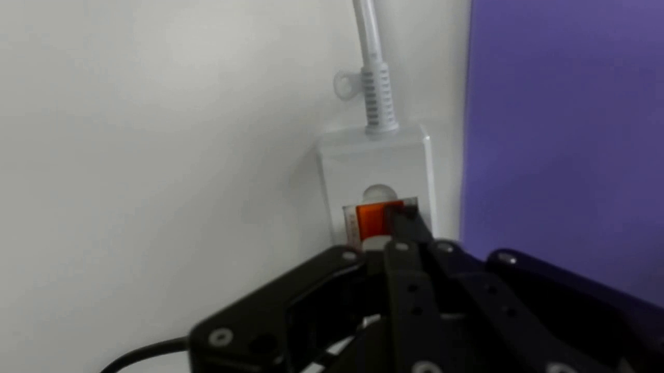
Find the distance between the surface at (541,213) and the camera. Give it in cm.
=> 20.5 cm
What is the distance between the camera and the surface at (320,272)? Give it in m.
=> 0.111 m
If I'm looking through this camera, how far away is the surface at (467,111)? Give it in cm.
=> 18.9 cm
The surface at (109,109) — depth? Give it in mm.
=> 196 mm
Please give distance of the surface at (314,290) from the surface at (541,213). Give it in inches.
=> 6.1 in
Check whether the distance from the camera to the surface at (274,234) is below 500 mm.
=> yes
